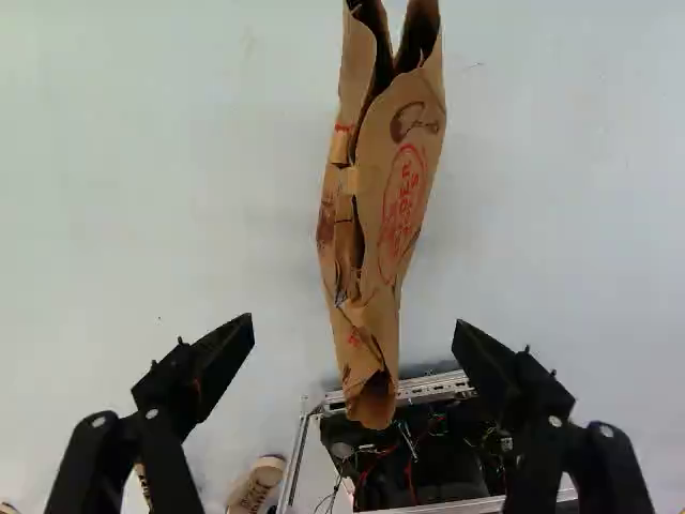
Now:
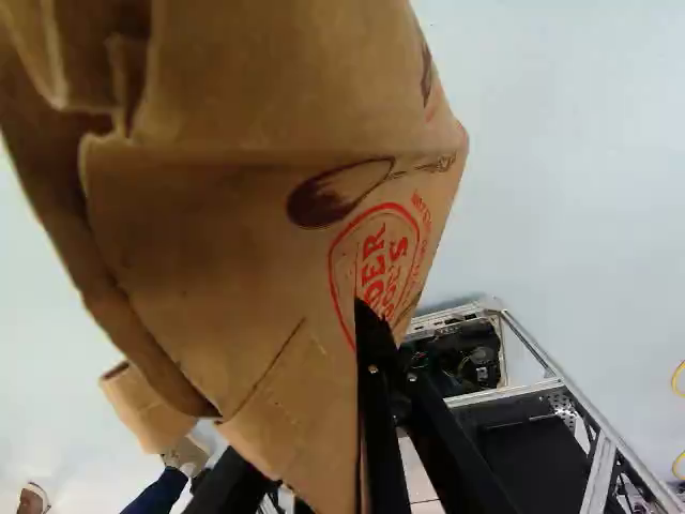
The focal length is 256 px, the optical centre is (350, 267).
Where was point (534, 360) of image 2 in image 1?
hidden
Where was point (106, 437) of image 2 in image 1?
hidden
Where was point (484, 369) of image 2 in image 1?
[510, 440]
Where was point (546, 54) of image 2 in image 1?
[602, 103]
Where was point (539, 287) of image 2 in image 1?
[569, 345]
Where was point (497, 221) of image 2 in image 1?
[531, 275]
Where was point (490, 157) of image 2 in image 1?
[531, 210]
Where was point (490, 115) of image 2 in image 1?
[535, 164]
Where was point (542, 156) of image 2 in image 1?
[586, 212]
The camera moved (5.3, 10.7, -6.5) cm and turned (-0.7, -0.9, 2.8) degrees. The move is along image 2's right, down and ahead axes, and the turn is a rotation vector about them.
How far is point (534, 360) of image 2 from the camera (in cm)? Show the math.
In image 1: hidden, so can't triangulate
Estimated depth ≈ 72.9 cm
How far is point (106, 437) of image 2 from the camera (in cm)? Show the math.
In image 1: hidden, so can't triangulate
Estimated depth ≈ 102.0 cm
